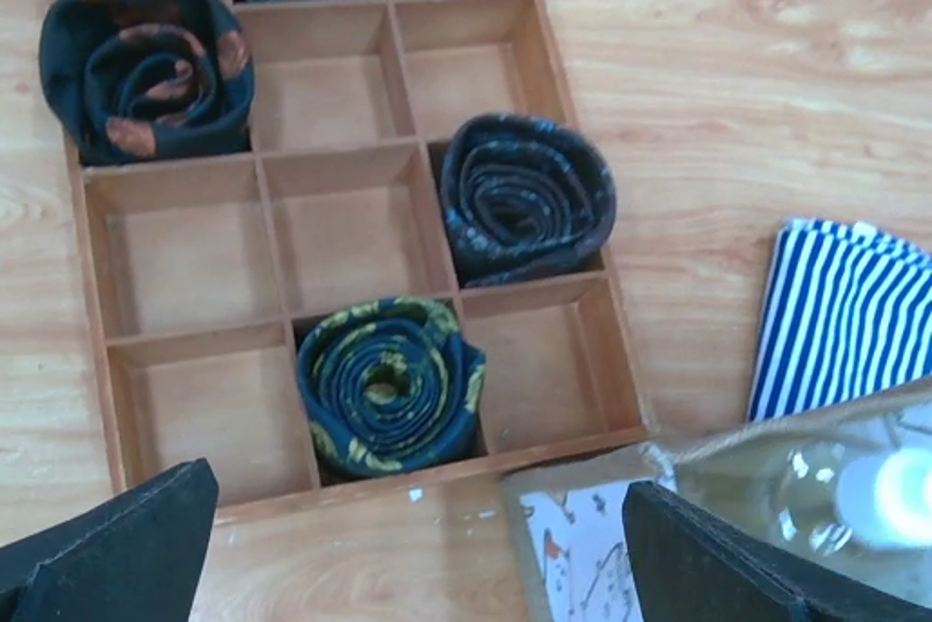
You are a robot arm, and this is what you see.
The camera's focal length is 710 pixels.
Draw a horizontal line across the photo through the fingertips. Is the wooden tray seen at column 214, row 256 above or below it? Above
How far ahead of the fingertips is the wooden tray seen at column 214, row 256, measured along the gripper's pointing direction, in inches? 8.8 inches
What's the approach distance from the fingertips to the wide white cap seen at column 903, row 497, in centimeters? 3.9 centimeters
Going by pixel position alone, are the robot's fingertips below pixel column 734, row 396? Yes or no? Yes
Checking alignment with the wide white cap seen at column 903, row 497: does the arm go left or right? Right
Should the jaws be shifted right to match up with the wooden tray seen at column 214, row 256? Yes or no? No
